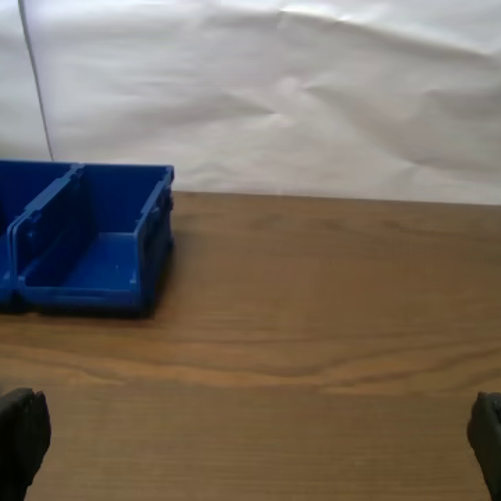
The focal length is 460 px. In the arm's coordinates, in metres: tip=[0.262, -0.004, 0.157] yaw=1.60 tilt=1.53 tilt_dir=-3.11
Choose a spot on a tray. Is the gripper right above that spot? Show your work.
Tray: at (92, 228)
Spot straight below the gripper: below the picture
Error right in the picture ~ -0.186 m
Error up in the picture ~ 0.357 m
Picture right, in the arm's axes = (cos(yaw), sin(yaw)) = (cos(1.60), sin(1.60)) = (-0.029, 1.000)
Picture up, in the arm's axes = (-sin(yaw), cos(yaw)) = (-1.000, -0.029)
Move = error right * picture right + error up * picture up = -0.186 * (-0.029, 1.000) + 0.357 * (-1.000, -0.029) = (-0.352, -0.196) m
Goal = tip + move = (0.262, -0.004) + (-0.352, -0.196) = (-0.090, -0.200) m
Distance to move = sqrt((-0.352)**2 + (-0.196)**2) = 0.403 m
Lined up (within 0.02 m)? 0.403 >= 0.02, so no
